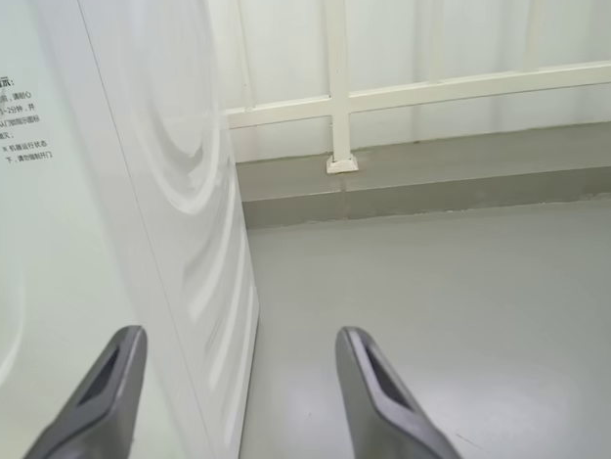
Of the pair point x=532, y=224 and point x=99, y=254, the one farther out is point x=532, y=224.
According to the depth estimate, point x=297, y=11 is 124 centimeters from the camera.
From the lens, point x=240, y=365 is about 66 centimeters away.
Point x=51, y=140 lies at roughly 27 centimeters from the camera.
